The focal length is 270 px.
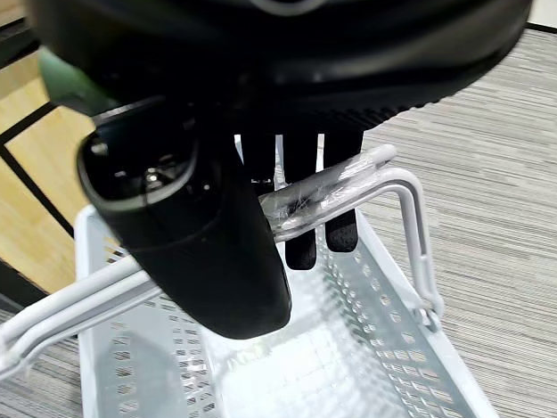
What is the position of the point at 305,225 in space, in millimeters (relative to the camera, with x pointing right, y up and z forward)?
(10, -6, 103)

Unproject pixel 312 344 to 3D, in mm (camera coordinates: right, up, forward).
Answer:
(47, -187, 367)

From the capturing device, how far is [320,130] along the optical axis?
0.077 metres

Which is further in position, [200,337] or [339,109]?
[200,337]

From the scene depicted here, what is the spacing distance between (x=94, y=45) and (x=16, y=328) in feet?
0.416

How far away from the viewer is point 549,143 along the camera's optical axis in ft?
3.889

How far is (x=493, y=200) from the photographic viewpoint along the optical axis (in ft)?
3.157

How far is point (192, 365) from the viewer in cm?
29.6

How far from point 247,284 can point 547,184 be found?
1407 millimetres

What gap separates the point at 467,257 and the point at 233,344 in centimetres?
79.0

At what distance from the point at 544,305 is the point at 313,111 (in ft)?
3.284

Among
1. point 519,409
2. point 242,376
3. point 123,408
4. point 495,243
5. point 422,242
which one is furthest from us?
point 495,243

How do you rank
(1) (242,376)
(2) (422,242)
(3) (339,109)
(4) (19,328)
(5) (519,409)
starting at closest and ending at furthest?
1. (3) (339,109)
2. (4) (19,328)
3. (2) (422,242)
4. (1) (242,376)
5. (5) (519,409)

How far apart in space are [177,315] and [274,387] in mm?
145

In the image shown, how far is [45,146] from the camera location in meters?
0.447

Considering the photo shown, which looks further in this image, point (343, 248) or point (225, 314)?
point (343, 248)

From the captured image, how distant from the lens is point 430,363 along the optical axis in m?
0.196

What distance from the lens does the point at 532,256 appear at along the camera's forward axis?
0.813 meters

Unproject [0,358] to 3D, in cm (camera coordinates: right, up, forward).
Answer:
(-11.7, -6.3, 10.8)

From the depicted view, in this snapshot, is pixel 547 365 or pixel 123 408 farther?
pixel 547 365

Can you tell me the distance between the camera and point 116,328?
235 mm

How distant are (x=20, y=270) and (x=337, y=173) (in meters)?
0.585

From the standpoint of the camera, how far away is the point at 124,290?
10.6 cm
